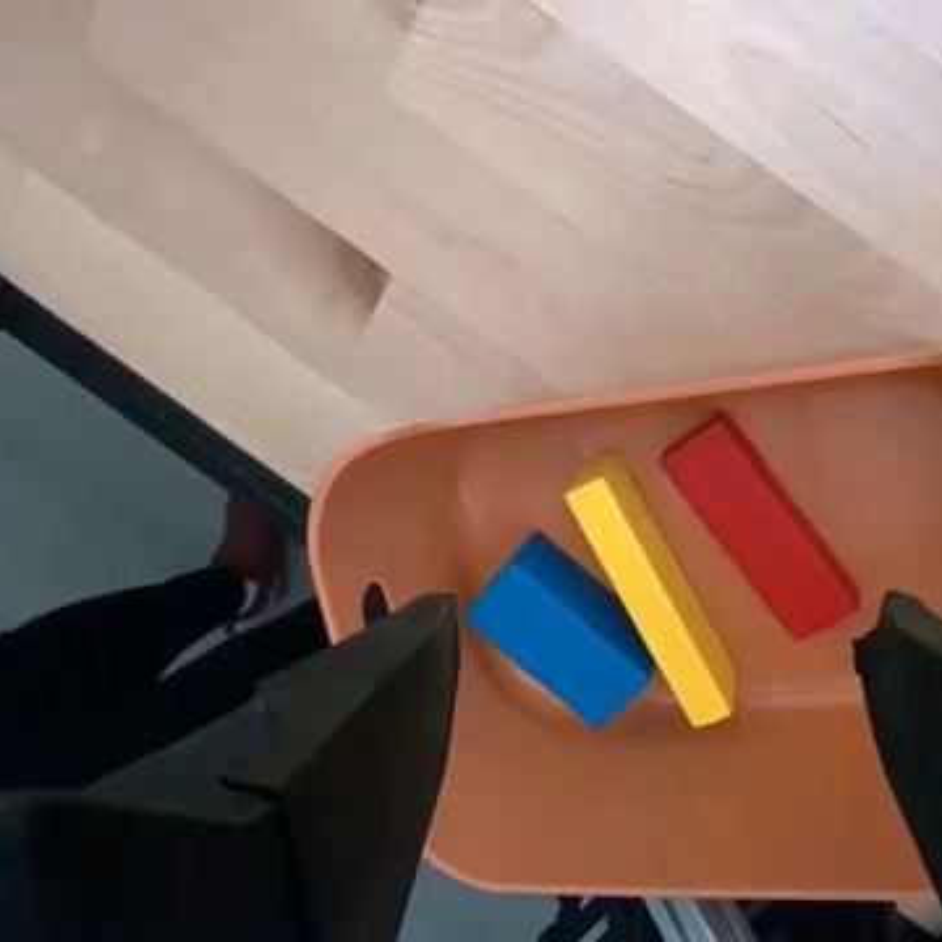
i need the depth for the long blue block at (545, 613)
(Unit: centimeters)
roughly 27.7 centimeters
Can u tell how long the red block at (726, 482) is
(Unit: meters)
roughly 0.078 meters
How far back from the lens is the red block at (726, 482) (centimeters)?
roughly 26.6 centimeters
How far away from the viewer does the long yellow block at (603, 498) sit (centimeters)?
roughly 26.5 centimeters
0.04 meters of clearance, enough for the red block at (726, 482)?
yes
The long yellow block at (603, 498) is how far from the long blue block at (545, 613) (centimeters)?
roughly 4.4 centimeters
